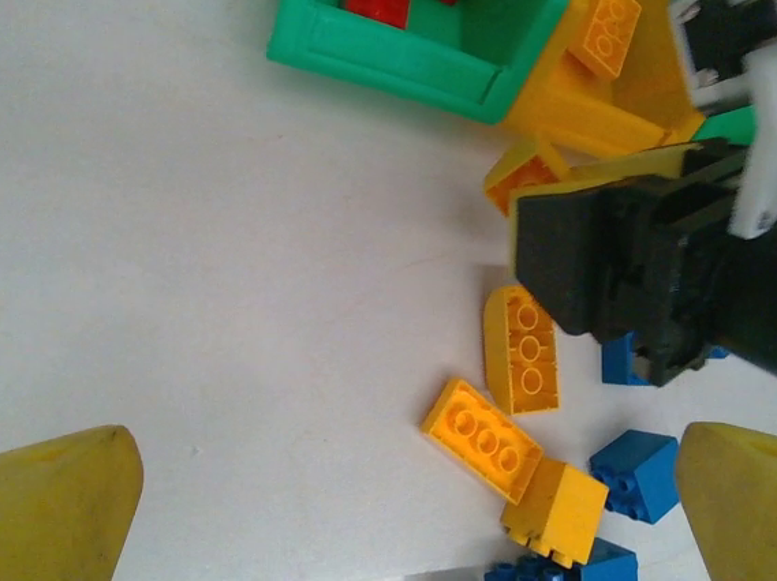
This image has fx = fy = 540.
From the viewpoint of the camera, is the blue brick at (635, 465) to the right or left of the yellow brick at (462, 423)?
Right.
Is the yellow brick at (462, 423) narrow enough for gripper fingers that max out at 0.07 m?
Yep.
